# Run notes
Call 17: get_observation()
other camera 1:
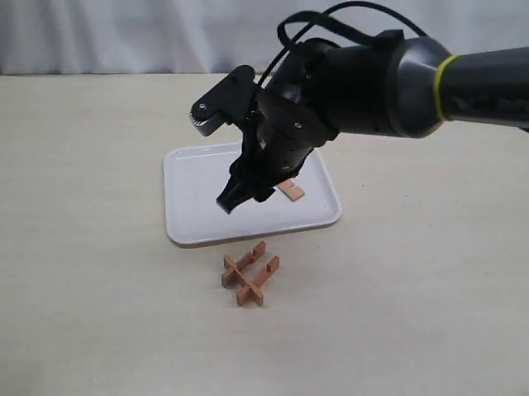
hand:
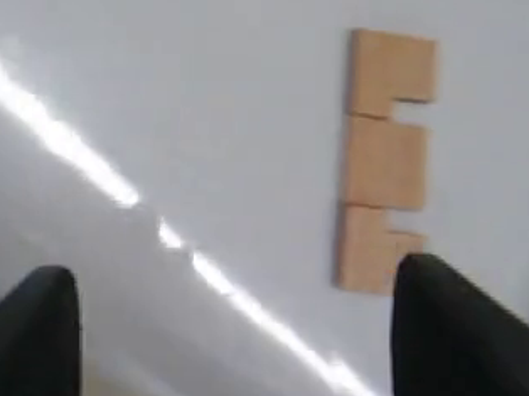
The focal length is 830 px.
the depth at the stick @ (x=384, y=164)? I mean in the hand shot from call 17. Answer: 249 mm
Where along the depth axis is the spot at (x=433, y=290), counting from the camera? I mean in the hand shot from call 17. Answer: 107 mm
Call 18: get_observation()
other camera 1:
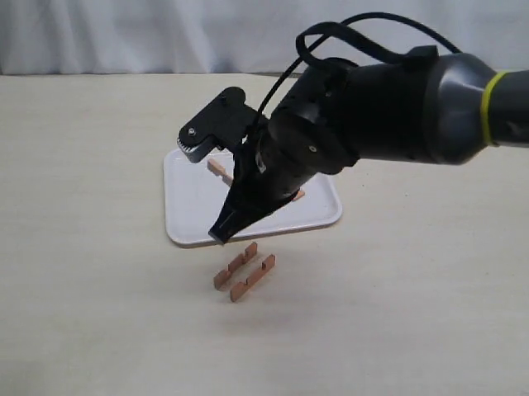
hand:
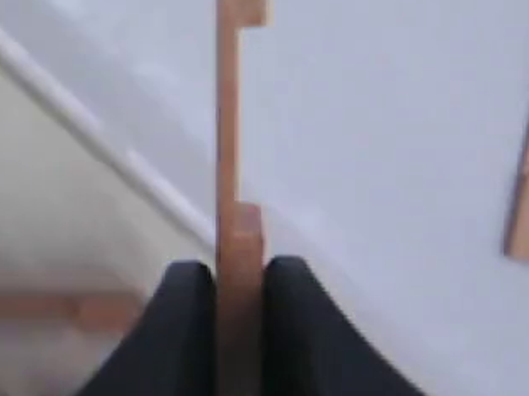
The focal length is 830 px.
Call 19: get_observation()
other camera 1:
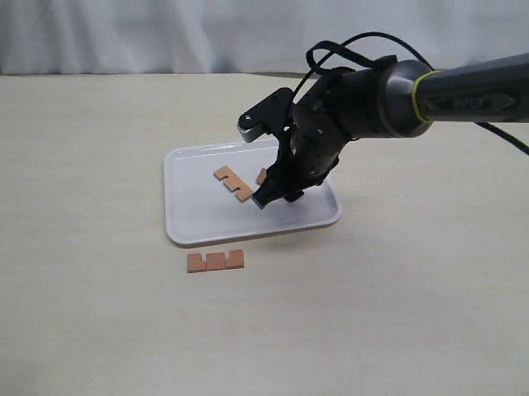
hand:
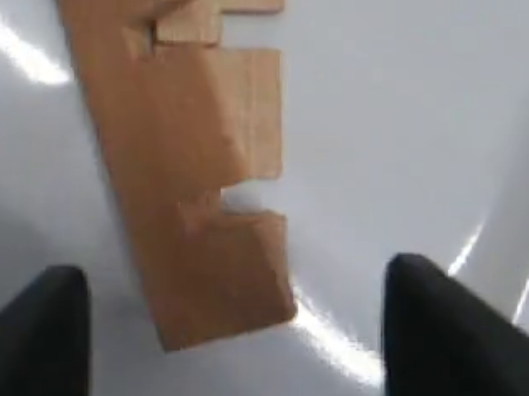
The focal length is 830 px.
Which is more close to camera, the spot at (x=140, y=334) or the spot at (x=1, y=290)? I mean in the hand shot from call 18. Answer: The spot at (x=140, y=334)
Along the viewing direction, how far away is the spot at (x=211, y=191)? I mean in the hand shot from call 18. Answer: 233 mm
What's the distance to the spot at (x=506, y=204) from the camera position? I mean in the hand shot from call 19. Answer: 188 mm
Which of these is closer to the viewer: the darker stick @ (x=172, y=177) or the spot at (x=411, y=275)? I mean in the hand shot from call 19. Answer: The spot at (x=411, y=275)
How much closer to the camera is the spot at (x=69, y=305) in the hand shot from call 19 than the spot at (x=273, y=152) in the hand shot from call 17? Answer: 134 mm
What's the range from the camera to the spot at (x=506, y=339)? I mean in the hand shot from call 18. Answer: 260 mm
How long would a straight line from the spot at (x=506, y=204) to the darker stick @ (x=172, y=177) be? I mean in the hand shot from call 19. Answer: 79 mm
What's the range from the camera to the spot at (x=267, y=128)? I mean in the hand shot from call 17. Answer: 239 mm
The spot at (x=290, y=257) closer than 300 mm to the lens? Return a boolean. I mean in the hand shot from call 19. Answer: True
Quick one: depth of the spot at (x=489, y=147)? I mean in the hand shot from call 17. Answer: 265 mm
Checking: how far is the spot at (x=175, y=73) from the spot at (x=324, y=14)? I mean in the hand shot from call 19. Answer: 41 mm
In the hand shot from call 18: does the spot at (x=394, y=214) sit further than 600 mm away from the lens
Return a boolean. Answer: False
